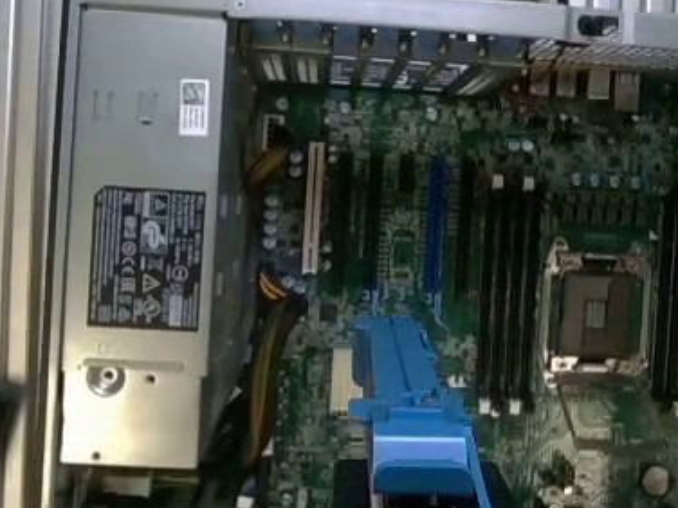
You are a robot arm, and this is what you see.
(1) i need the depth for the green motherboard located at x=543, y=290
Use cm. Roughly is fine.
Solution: 48
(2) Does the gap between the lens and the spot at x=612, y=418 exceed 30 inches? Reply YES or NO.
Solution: NO
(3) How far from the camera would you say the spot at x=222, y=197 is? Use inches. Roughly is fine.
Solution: 13
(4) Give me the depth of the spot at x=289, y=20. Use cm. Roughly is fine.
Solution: 32
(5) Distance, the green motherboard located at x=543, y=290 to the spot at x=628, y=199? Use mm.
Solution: 87
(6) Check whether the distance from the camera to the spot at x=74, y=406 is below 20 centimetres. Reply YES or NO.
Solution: NO
